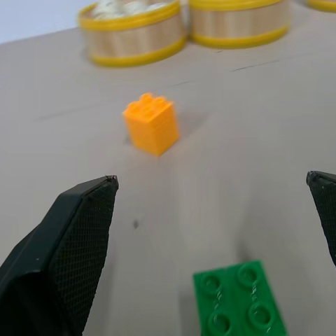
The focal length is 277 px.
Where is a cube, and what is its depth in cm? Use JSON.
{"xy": [238, 298], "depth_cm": 10.5}
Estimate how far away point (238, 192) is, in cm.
18.7
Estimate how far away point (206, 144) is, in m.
0.233
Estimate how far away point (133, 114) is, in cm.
21.3
